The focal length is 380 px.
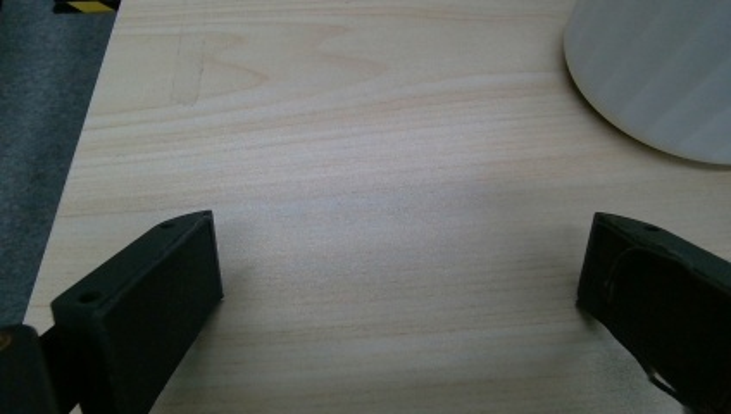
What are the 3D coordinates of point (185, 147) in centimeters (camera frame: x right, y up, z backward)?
(-5.8, 1.9, -11.9)

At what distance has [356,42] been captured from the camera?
14.0 centimetres

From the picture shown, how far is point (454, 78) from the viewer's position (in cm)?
13.2

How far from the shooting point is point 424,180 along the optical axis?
0.113m

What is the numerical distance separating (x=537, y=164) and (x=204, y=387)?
111 millimetres

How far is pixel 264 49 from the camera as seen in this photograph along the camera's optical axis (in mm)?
139

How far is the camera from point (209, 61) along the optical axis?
136 mm

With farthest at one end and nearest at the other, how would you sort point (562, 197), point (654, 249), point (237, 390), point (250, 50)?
point (250, 50) → point (562, 197) → point (237, 390) → point (654, 249)

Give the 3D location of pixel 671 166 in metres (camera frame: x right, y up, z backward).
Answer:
(0.094, 0.013, -0.115)

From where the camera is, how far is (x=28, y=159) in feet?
3.062

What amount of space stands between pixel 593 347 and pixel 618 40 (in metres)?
0.083

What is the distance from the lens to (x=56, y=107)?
100.4 centimetres

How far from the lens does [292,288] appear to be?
0.099 meters

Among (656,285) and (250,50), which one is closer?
(656,285)

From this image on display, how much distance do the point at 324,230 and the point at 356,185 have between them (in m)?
0.017

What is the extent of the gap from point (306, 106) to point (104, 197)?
0.068m

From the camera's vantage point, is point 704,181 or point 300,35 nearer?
point 704,181

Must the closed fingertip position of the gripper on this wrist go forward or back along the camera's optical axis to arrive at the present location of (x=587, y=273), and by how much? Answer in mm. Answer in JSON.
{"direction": "back", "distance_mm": 32}

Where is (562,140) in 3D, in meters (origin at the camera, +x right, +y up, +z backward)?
(0.063, 0.021, -0.119)

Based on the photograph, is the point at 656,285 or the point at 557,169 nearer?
the point at 656,285

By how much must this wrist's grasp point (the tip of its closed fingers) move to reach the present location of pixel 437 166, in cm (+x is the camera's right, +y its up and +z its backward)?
(1.2, 2.0, -0.2)

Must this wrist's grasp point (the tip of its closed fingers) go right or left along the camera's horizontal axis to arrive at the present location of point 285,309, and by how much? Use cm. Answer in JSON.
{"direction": "left", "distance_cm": 3.0}

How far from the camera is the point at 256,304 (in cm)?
9.7

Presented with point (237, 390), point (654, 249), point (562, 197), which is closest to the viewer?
point (654, 249)

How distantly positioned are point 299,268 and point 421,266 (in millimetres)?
33

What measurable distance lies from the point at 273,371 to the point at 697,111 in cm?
12.6

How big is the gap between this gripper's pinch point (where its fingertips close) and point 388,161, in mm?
22
